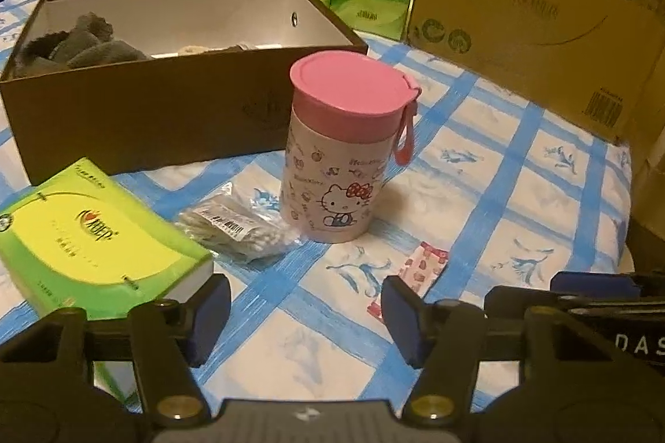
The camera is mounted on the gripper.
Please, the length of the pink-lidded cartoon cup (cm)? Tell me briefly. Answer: Roughly 15.7cm.
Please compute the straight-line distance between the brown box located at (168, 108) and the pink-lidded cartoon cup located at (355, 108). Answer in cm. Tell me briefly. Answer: 17.4cm
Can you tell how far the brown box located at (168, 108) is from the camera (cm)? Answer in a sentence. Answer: The camera is 36.4cm from the brown box located at (168, 108).
